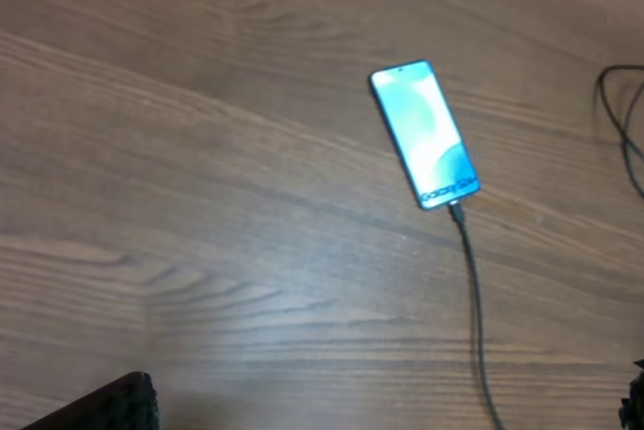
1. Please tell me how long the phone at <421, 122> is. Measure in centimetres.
close to 15.5 centimetres
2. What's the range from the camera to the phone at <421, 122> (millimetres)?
Somewhere near 491 millimetres.
